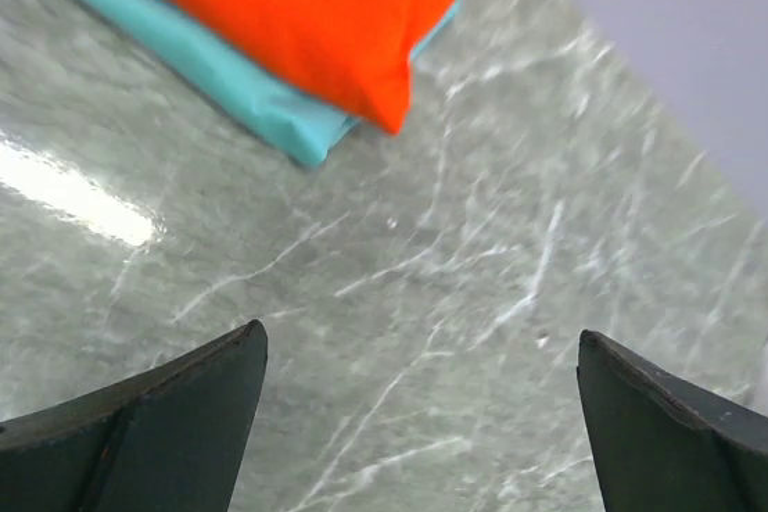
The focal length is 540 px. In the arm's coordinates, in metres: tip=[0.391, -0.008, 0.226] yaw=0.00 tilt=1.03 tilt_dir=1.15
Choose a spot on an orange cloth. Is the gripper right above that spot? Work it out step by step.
Orange cloth: pixel (330, 14)
Going straight down, the gripper lands at: (230, 304)
Gap right in the picture ≈ 0.037 m
Gap up in the picture ≈ 0.167 m
Picture right, in the arm's axes = (cos(yaw), sin(yaw)) = (cos(0.00), sin(0.00)) = (1.000, 0.000)
Picture up, in the arm's axes = (-sin(yaw), cos(yaw)) = (0.000, 1.000)
Move = gap right × picture right + gap up × picture up = 0.037 × (1.000, 0.000) + 0.167 × (0.000, 1.000) = (0.037, 0.167) m
New position = tip + move = (0.391, -0.008) + (0.037, 0.167) = (0.428, 0.159) m
Distance to move = √(0.037² + 0.167²) = 0.171 m
Lined up (within 0.02 m)? 0.171 ≥ 0.02, so no
